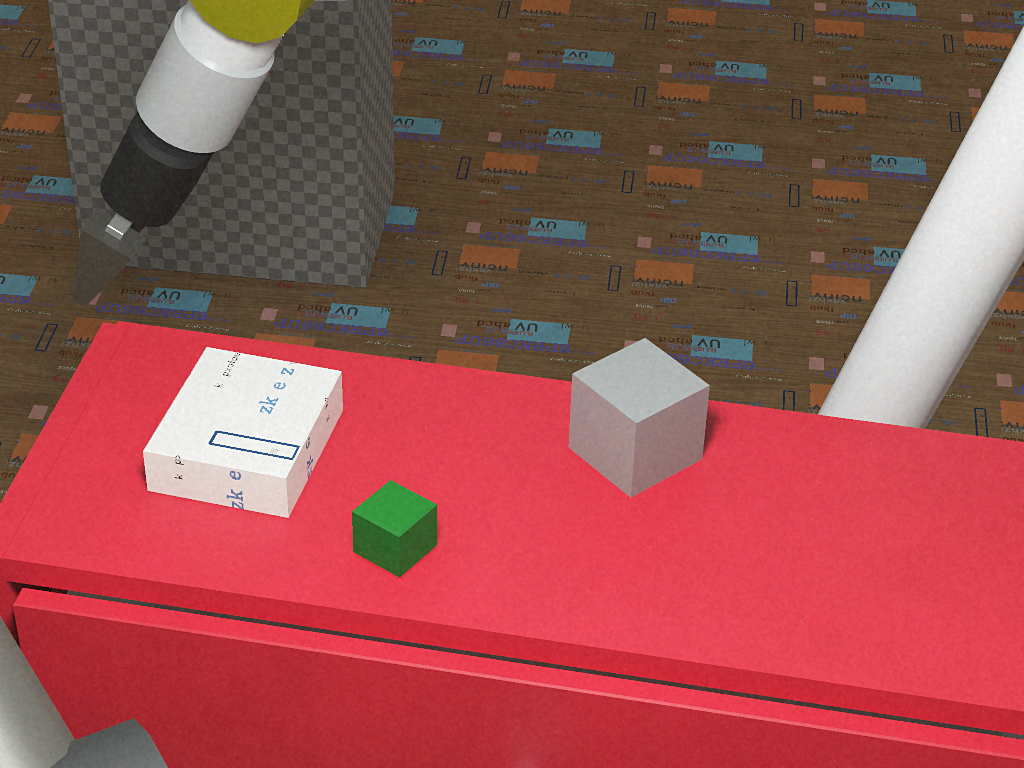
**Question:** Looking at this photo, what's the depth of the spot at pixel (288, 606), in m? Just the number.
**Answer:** 0.965

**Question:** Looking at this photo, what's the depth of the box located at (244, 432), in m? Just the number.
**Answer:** 1.013

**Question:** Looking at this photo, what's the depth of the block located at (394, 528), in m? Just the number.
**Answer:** 0.960

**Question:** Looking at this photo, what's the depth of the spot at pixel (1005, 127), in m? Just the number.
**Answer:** 1.077

